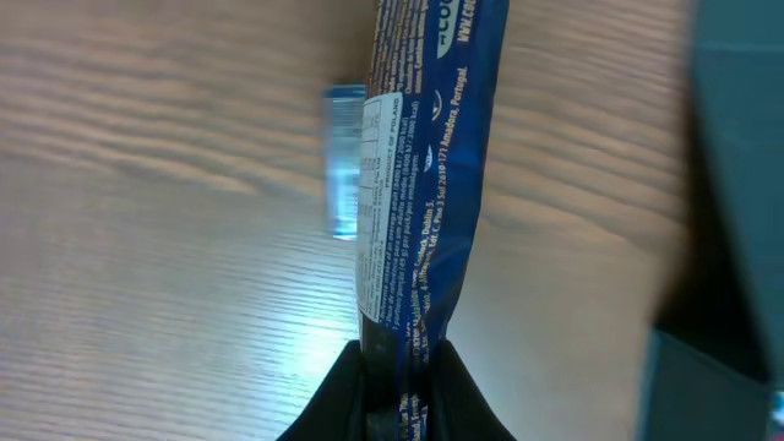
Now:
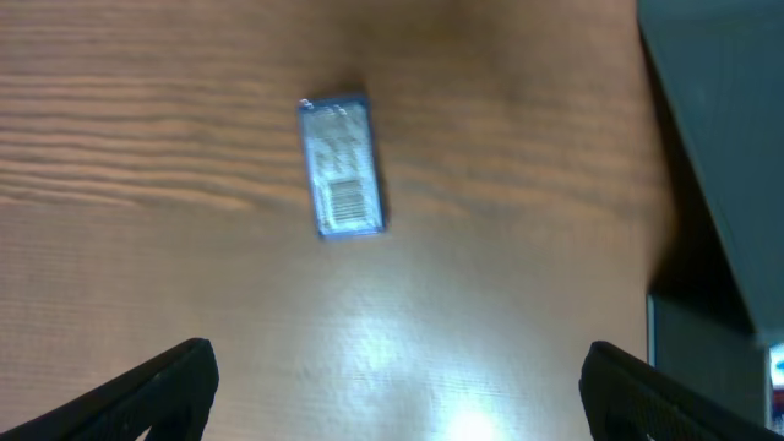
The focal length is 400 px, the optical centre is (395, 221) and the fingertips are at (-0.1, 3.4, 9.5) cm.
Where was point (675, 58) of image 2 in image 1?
[724, 99]
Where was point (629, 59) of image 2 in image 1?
[669, 91]
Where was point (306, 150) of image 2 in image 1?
[327, 137]
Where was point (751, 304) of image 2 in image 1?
[772, 344]
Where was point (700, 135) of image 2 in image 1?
[743, 182]
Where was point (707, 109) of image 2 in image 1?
[751, 156]
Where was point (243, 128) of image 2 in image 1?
[252, 102]
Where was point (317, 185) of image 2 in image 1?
[337, 179]
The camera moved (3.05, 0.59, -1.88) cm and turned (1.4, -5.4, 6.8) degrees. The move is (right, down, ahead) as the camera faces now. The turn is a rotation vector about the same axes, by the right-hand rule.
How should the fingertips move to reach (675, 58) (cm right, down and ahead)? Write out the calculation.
Match in image 1: (724, 99)
Lens distortion: small
With the camera's turn undone = (724, 99) rotated by (-1.4, 5.4, -6.8) degrees = (771, 56)
Shift in x = 771 - 675 = 96 px
Pixels from centre = 771 - 395 = 376 px
Depth = (focal length * move right - pixels from centre * move ahead) / shift = (400 * 3.05 - 376 * (-1.88)) / 96 = (1220 - (-706.88)) / 96 = 1926.88 / 96 = 20.1 cm
Right of the camera ≈ 14.3 cm
Down from the camera ≈ -8.3 cm
Offset = (right, down, depth) - fingertips = (14.3, -8.3, 20.1) - (-0.1, 3.4, 9.5) = (14.4, -11.7, 10.6) cm
Between the fingers? no
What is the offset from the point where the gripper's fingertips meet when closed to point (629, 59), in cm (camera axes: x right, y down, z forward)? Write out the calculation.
Match in image 1: (669, 91)
Lens distortion: small
With the camera's turn undone = (669, 91) rotated by (-1.4, 5.4, -6.8) degrees = (707, 57)
Shift in x = 707 - 629 = 78 px
Pixels from centre = 707 - 395 = 312 px
Depth = (focal length * move right - pixels from centre * move ahead) / shift = (400 * 3.05 - 312 * (-1.88)) / 78 = (1220 - (-586.56)) / 78 = 1806.56 / 78 = 23.2 cm
Right of the camera ≈ 13.8 cm
Down from the camera ≈ -9.5 cm
Offset = (right, down, depth) - fingertips = (13.8, -9.5, 23.2) - (-0.1, 3.4, 9.5) = (13.9, -12.9, 13.7) cm
Between the fingers? no
